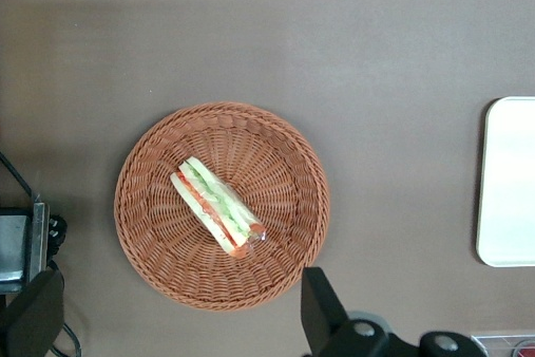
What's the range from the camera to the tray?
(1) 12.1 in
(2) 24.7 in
2
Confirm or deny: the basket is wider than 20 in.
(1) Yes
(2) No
2
